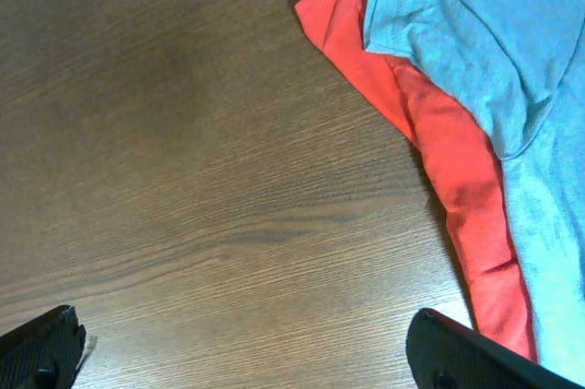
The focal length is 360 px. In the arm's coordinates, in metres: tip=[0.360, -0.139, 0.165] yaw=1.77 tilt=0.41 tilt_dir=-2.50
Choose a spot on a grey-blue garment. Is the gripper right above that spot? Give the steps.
Grey-blue garment: at (505, 52)
Where the gripper would land: (287, 228)
Gap right in the image ~ 0.128 m
Gap up in the image ~ 0.112 m
Image right, in the arm's axes = (cos(yaw), sin(yaw)) = (cos(1.77), sin(1.77)) = (-0.198, 0.980)
Image up, in the arm's axes = (-sin(yaw), cos(yaw)) = (-0.980, -0.198)
Move = gap right * image right + gap up * image up = 0.128 * (-0.198, 0.980) + 0.112 * (-0.980, -0.198) = (-0.135, 0.103) m
Target = tip + move = (0.360, -0.139) + (-0.135, 0.103) = (0.225, -0.036) m
Length of the move = sqrt((-0.135)**2 + 0.103**2) = 0.170 m
Lined up (within 0.02 m)? 0.170 >= 0.02, so no
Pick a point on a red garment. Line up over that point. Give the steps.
Red garment: at (435, 121)
Where the gripper would land: (287, 228)
Gap right in the image ~ 0.093 m
Gap up in the image ~ 0.074 m
Image right, in the arm's axes = (cos(yaw), sin(yaw)) = (cos(1.77), sin(1.77)) = (-0.198, 0.980)
Image up, in the arm's axes = (-sin(yaw), cos(yaw)) = (-0.980, -0.198)
Move = gap right * image right + gap up * image up = 0.093 * (-0.198, 0.980) + 0.074 * (-0.980, -0.198) = (-0.091, 0.076) m
Target = tip + move = (0.360, -0.139) + (-0.091, 0.076) = (0.269, -0.063) m
Length of the move = sqrt((-0.091)**2 + 0.076**2) = 0.119 m
Lined up already (within 0.02 m)? 0.119 >= 0.02, so no
